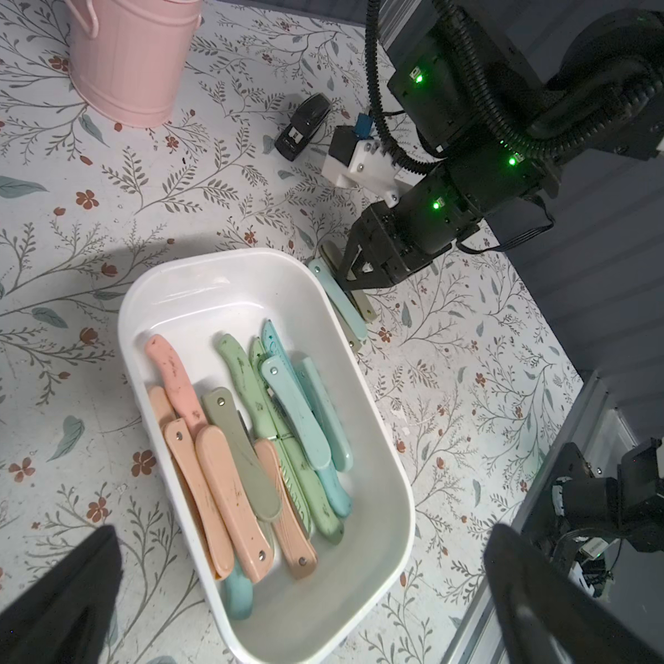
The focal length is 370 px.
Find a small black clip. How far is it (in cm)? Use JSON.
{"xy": [302, 126], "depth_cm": 42.4}
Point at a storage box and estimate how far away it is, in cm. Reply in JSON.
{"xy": [208, 262], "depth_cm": 27.4}
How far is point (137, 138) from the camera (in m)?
0.346
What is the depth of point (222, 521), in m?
0.251
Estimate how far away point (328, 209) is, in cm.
45.2
